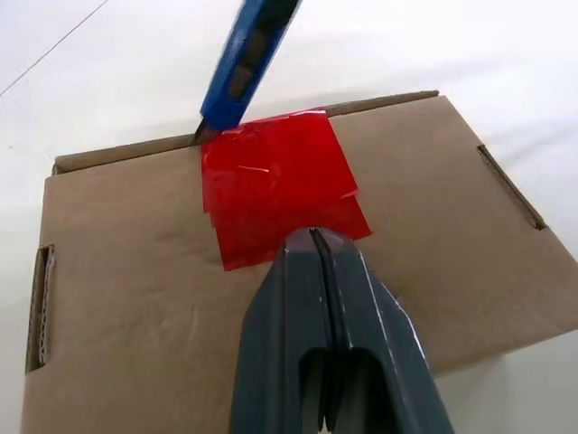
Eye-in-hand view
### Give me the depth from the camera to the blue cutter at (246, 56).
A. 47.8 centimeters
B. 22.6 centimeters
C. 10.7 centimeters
C. 10.7 centimeters

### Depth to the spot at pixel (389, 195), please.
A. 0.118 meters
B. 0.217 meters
A. 0.118 meters

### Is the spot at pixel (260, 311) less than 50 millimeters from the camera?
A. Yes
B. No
B. No

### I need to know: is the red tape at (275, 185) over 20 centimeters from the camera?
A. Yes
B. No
B. No

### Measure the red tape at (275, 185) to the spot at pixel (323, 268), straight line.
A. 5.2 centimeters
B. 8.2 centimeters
A. 5.2 centimeters

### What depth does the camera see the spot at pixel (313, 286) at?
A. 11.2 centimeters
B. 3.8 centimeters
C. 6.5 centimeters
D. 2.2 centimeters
C. 6.5 centimeters

